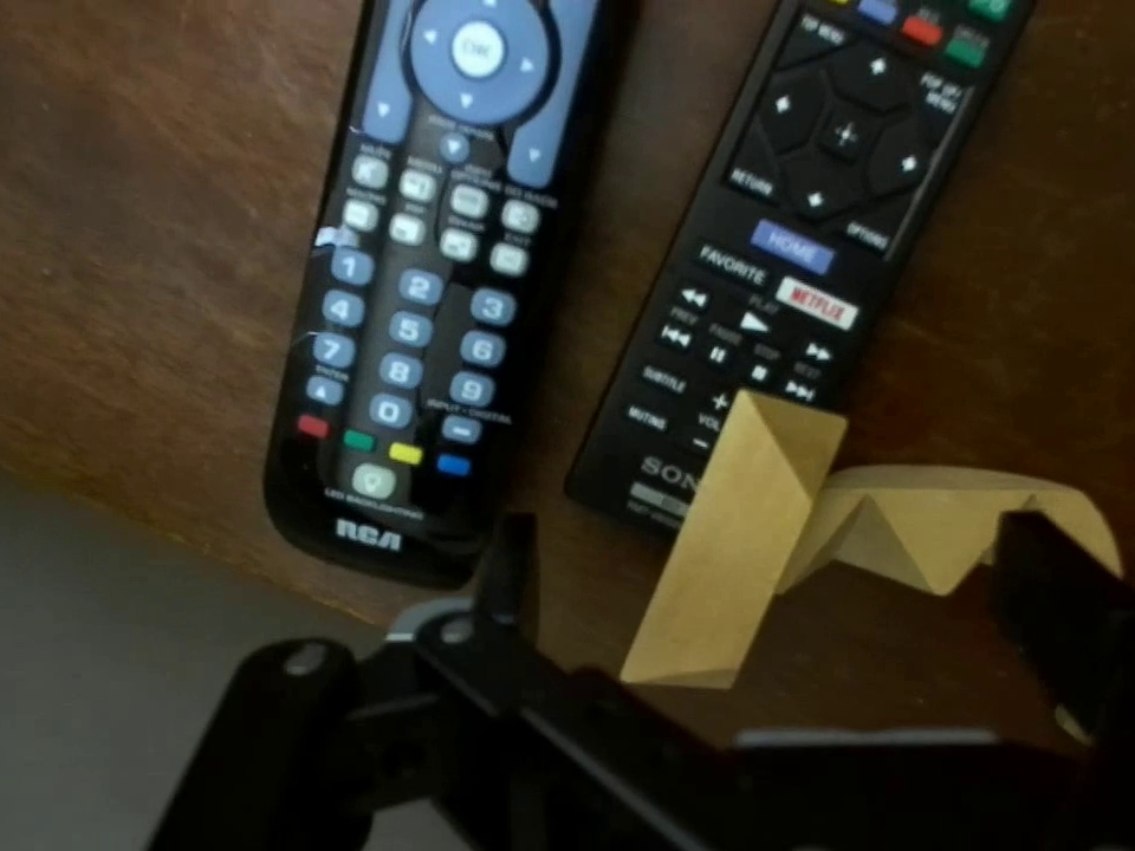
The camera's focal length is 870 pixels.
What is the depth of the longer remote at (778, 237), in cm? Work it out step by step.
Real size: about 4.3 cm
Endpoints: (696, 196), (889, 293)
Size in pixels = sqrt((889 - 696)^2 + (293 - 196)^2) = 216 px
Depth = focal length * real size / size in pixels = 870 * 4.3 / 216 = 17.3 cm
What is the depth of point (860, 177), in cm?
17.0
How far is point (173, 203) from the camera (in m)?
0.19
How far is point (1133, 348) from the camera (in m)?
0.19
